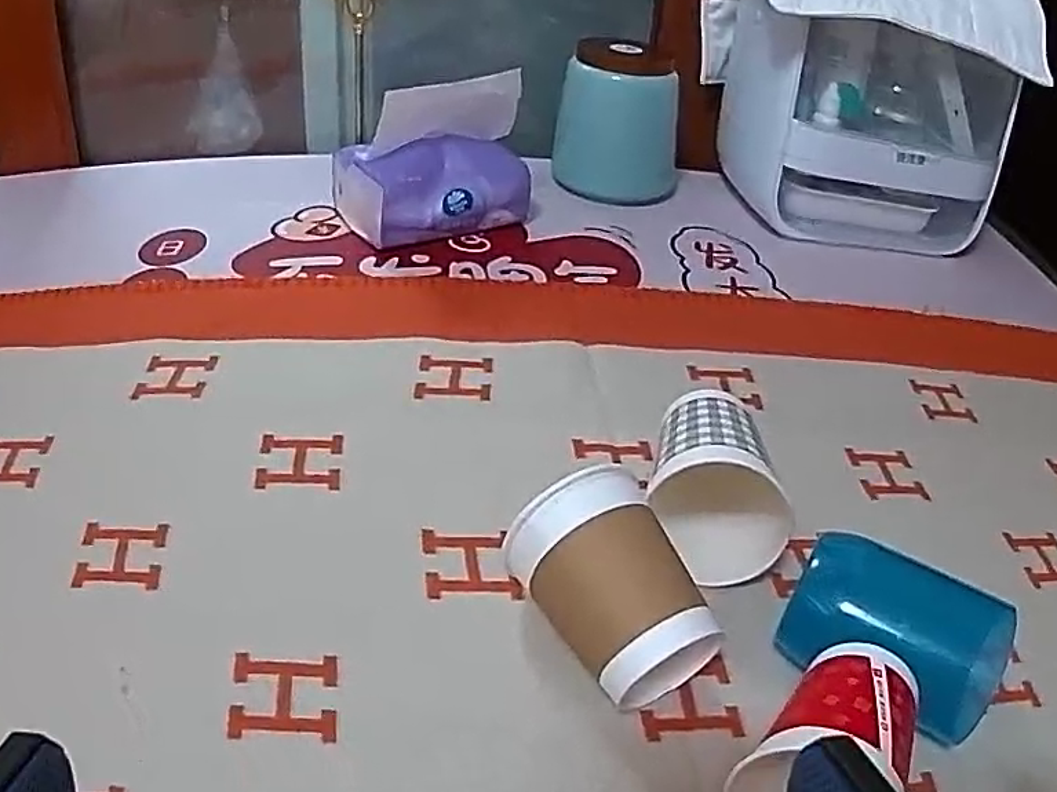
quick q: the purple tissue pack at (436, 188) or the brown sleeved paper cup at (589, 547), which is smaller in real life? brown sleeved paper cup
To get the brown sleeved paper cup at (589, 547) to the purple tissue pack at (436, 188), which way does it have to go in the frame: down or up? up
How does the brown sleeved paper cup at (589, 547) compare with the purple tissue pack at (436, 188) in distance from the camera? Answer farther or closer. closer
